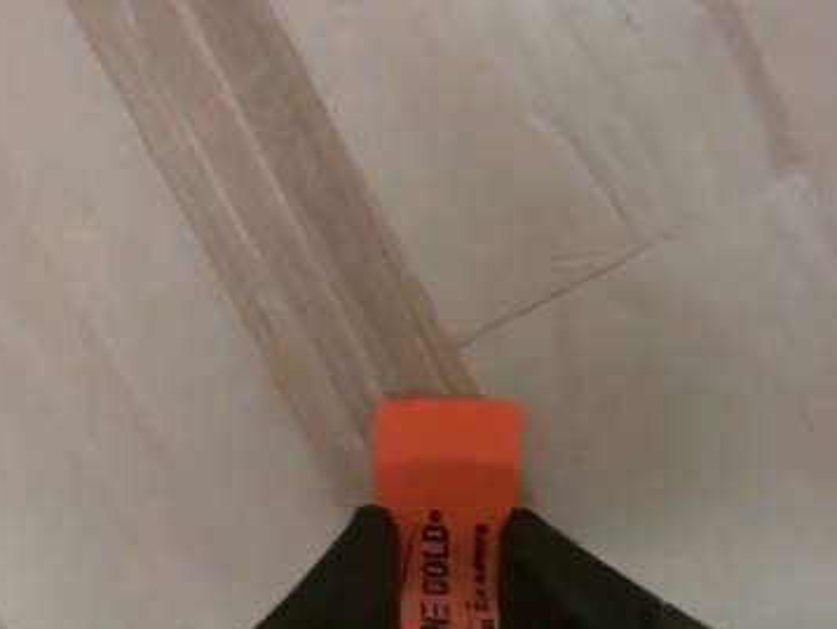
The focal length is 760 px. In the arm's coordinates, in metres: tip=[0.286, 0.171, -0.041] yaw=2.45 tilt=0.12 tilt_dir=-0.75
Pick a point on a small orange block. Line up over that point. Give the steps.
Small orange block: at (451, 489)
Where the gripper would land: (439, 536)
Gap right in the picture ≈ 0.001 m
Gap up in the picture ≈ 0.013 m
Picture right, in the arm's axes = (cos(yaw), sin(yaw)) = (cos(2.45), sin(2.45)) = (-0.770, 0.638)
Picture up, in the arm's axes = (-sin(yaw), cos(yaw)) = (-0.638, -0.770)
Move = gap right × picture right + gap up × picture up = 0.001 × (-0.770, 0.638) + 0.013 × (-0.638, -0.770) = (-0.009, -0.009) m
New position = tip + move = (0.286, 0.171) + (-0.009, -0.009) = (0.277, 0.162) m
Distance to move = √((-0.009)² + (-0.009)²) = 0.013 m
Lined up already (within 0.02 m)? 0.013 < 0.02, so yes
